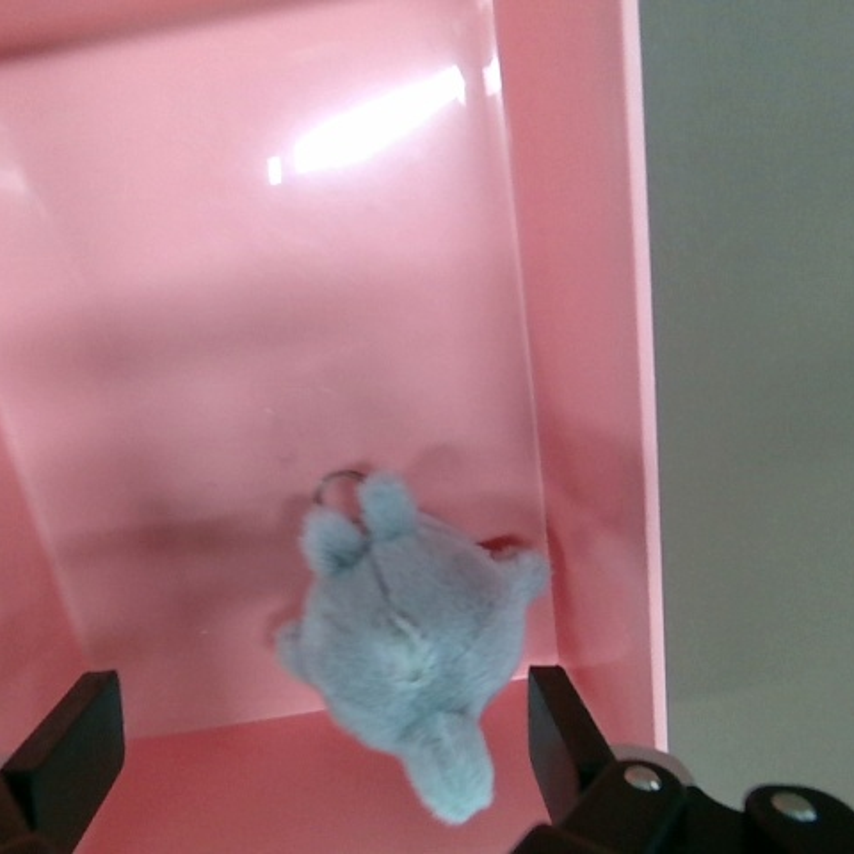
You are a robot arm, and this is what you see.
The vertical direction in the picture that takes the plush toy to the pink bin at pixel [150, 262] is up.
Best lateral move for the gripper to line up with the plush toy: right.
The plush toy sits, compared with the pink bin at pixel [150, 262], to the right in the photo.
